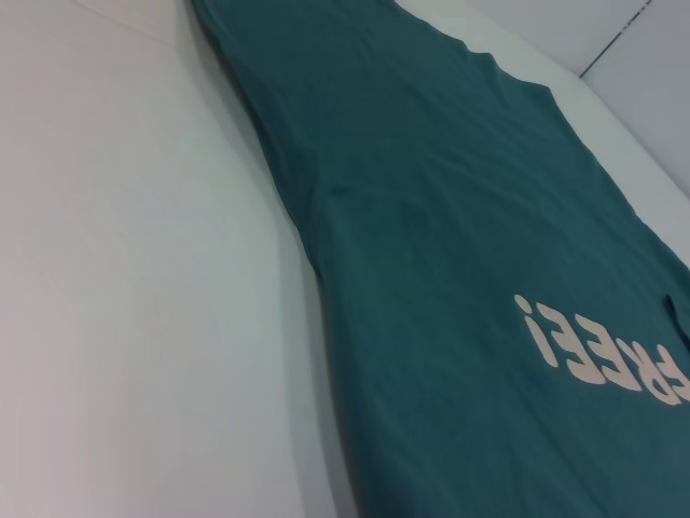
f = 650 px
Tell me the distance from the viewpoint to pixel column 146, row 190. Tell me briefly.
In this image, the depth of pixel column 146, row 190 is roughly 26.5 cm.
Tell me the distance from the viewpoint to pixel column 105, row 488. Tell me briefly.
In this image, the depth of pixel column 105, row 488 is roughly 17.1 cm.
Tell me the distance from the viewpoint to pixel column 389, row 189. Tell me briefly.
In this image, the depth of pixel column 389, row 189 is roughly 39.3 cm.
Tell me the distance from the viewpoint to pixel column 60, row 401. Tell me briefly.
In this image, the depth of pixel column 60, row 401 is roughly 18.1 cm.
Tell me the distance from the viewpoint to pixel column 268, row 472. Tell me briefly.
In this image, the depth of pixel column 268, row 472 is roughly 20.4 cm.
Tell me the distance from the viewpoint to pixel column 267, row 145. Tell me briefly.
In this image, the depth of pixel column 267, row 145 is roughly 34.6 cm.
